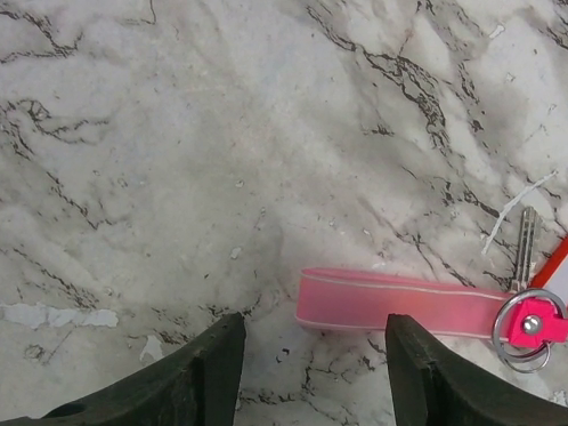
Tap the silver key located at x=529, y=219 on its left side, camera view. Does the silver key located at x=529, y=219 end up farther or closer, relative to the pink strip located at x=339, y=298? farther
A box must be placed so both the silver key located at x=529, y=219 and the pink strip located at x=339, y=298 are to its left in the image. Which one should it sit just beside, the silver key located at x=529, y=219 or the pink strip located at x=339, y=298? the silver key
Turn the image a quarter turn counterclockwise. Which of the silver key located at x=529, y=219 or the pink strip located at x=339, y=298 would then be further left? the silver key
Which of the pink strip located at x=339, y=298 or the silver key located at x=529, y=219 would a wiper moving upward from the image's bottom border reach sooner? the pink strip
